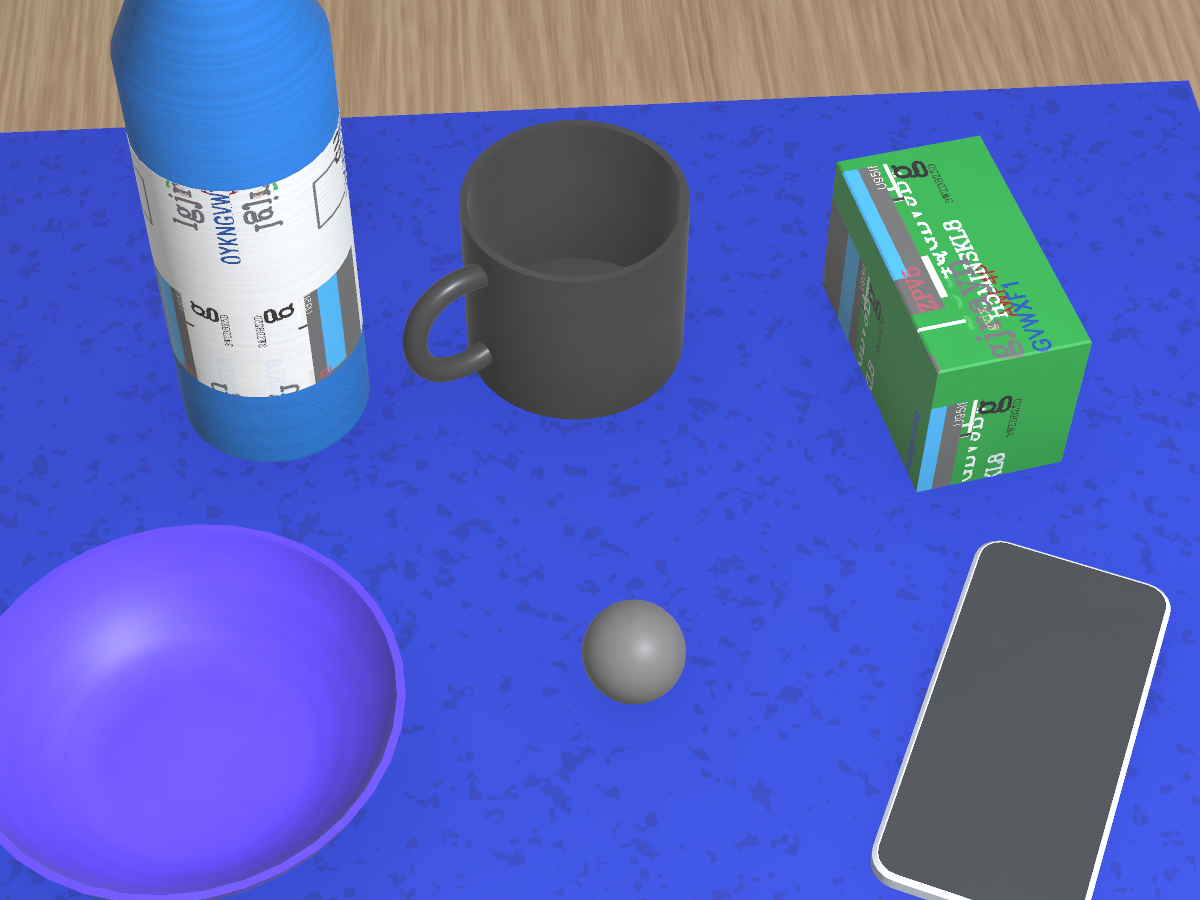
Could you estimate how far the mug seen at (568, 229) is from the camera?
=> 961 millimetres
what is distance of the ball seen at (633, 652) to the camera
=> 809 millimetres
depth of pixel (1111, 412)
=> 926 millimetres
